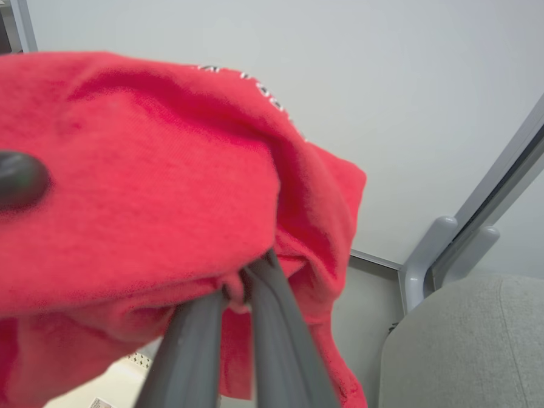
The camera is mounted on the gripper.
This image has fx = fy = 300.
### Does the gap between the lens and pixel (x=465, y=380) exceed 18 cm? Return a boolean.
True

### Camera-to-pixel (x=333, y=68) range?
Approx. 50.2 cm.

### Measure the straight-line distance from pixel (x=333, y=68) to pixel (x=459, y=311).
Approx. 39.3 cm.

### State how much farther from the camera pixel (x=110, y=407) is than pixel (x=459, y=311).
Approx. 6.8 cm.

### Is pixel (x=357, y=266) less than 32 cm away from where the picture was taken? Return a boolean.
False

### depth from camera for pixel (x=516, y=34)
Approx. 42.1 cm.

### depth of pixel (x=465, y=41)
Approx. 44.0 cm.

### What distance is there between pixel (x=516, y=34) and pixel (x=465, y=380)?
Approx. 44.6 cm.

